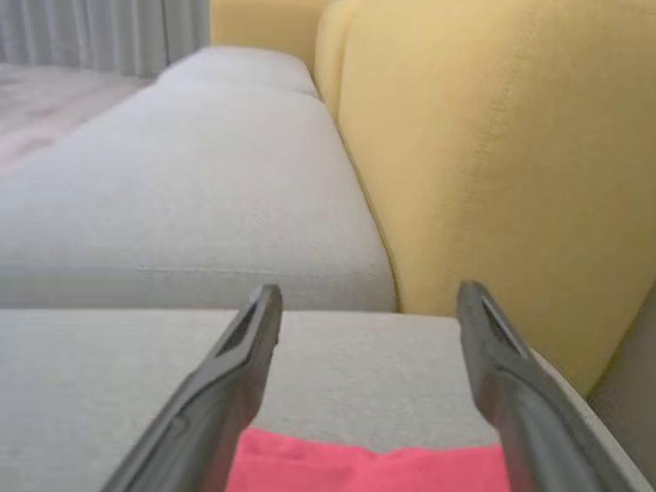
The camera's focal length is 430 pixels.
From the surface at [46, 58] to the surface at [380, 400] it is 151.4 inches.
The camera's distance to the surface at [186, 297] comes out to 19.2 inches.
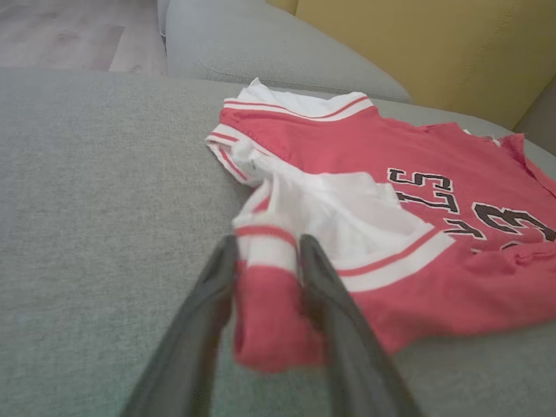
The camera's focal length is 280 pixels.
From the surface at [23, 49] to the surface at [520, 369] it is 74.1 inches.
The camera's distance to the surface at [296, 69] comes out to 23.5 inches.
